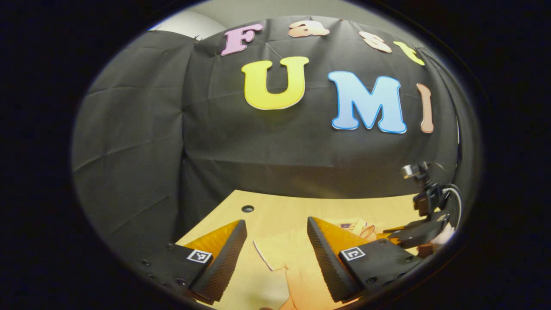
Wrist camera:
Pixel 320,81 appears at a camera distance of 0.56 metres.
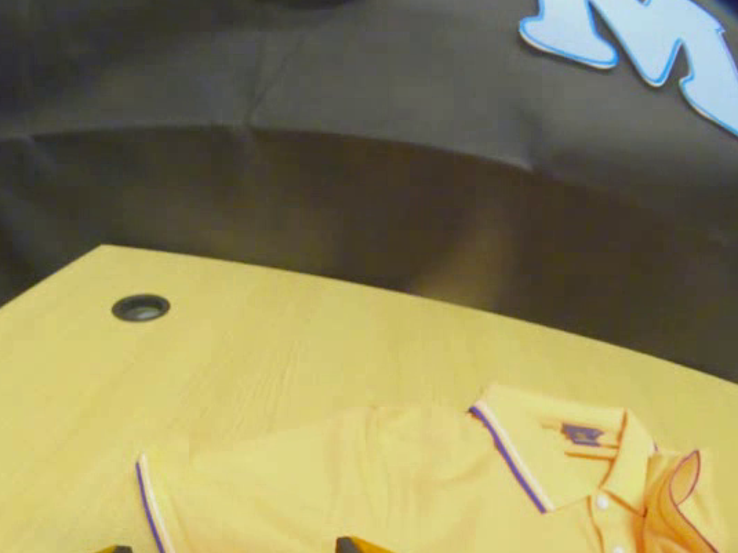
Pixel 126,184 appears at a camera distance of 0.50 metres.
